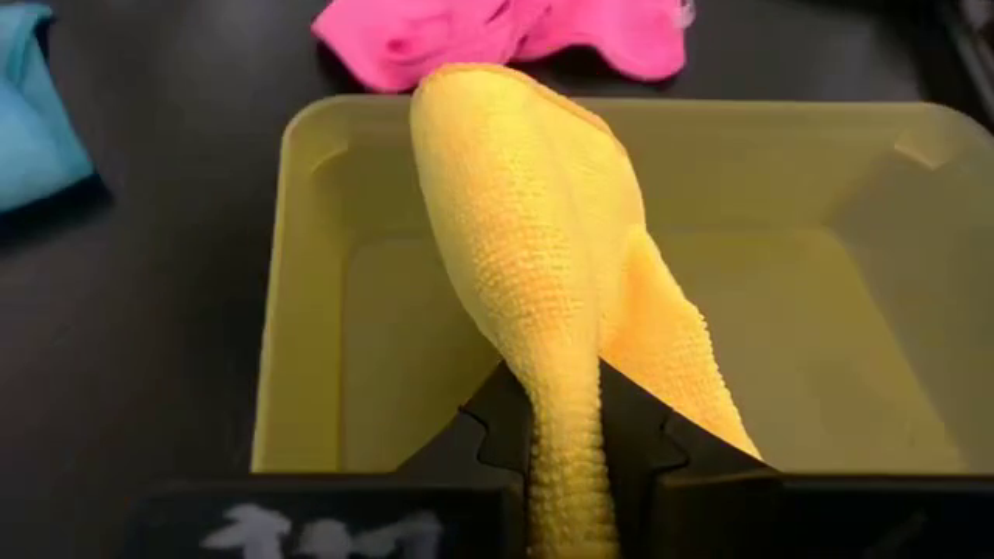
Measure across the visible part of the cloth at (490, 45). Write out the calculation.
Physical size: about 20.1 cm
Edges: (328, 45), (682, 45)
Apparent size = 682 - 328 = 354 px
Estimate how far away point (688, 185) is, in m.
0.21
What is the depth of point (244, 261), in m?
0.20
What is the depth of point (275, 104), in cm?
25.1
